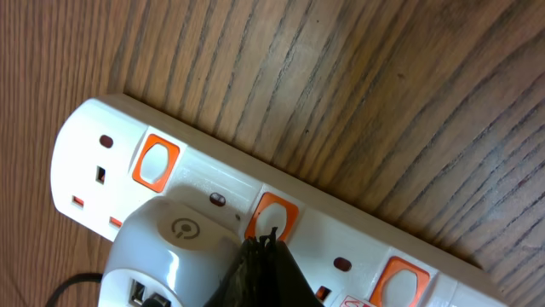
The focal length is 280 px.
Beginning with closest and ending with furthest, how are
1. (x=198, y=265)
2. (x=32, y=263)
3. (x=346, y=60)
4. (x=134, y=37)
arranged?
1. (x=198, y=265)
2. (x=346, y=60)
3. (x=134, y=37)
4. (x=32, y=263)

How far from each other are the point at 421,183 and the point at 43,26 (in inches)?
7.58

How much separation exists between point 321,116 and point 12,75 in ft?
0.568

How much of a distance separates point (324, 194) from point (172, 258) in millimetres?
67

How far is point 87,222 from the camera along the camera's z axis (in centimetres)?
13.6

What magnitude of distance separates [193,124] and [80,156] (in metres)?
0.053

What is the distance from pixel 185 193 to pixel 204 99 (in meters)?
0.043

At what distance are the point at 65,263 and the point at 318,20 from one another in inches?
9.03

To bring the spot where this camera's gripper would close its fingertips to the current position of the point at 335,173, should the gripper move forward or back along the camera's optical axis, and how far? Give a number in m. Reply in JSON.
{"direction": "forward", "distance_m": 0.026}

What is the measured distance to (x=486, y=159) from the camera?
102mm

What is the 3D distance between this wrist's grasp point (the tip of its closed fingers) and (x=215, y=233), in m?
0.020

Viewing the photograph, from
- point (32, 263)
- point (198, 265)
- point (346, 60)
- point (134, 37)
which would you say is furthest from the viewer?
point (32, 263)

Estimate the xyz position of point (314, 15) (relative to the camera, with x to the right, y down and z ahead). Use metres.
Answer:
(0.017, -0.051, 0.103)

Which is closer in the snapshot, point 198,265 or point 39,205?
point 198,265

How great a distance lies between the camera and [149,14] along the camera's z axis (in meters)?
0.121

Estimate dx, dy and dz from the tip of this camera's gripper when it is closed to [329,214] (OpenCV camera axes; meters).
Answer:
(0.023, -0.011, 0.013)

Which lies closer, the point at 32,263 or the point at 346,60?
the point at 346,60

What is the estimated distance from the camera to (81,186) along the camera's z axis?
5.13 inches

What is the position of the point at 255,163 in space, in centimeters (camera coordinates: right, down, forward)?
(-0.6, 0.5, 12.2)

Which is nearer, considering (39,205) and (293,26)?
(293,26)

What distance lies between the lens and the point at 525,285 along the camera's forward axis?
4.49 inches

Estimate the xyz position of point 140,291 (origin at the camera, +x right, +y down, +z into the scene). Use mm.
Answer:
(-43, 46, 91)

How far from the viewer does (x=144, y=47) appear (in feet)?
0.414

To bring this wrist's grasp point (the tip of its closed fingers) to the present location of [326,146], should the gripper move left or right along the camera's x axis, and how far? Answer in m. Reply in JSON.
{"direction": "right", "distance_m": 0.024}

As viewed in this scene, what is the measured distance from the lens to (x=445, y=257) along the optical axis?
0.113 m

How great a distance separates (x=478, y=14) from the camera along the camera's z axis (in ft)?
0.298

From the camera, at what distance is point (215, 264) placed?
8.6cm
